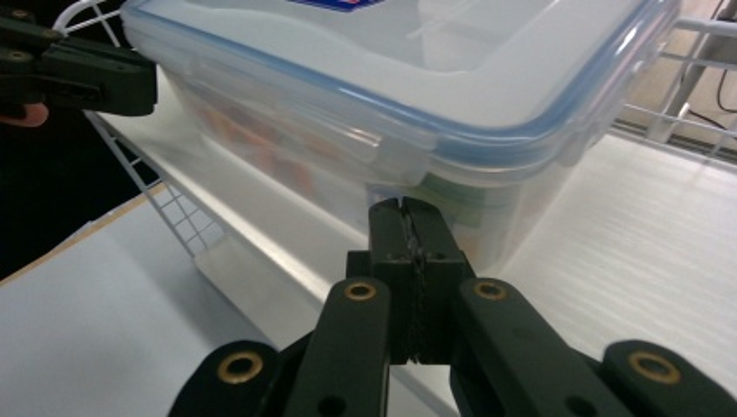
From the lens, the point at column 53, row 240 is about 107.8 cm away.
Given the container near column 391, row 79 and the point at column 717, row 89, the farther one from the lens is the point at column 717, row 89.
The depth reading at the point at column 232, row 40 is 12.3 cm.
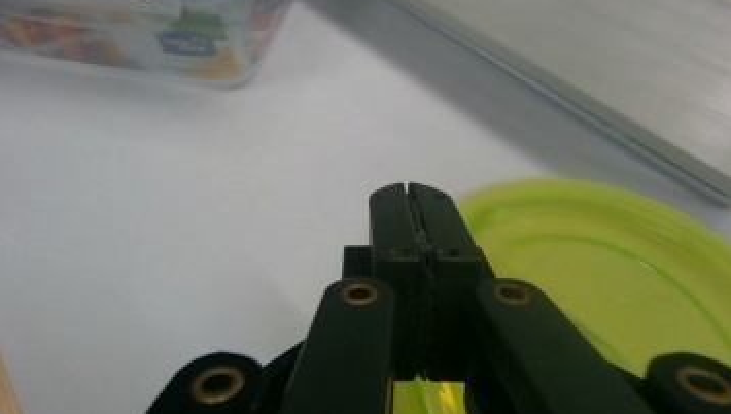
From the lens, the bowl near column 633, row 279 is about 18.0 cm away.
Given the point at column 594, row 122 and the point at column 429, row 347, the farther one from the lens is the point at column 594, row 122.
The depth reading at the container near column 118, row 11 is 21.3 cm.
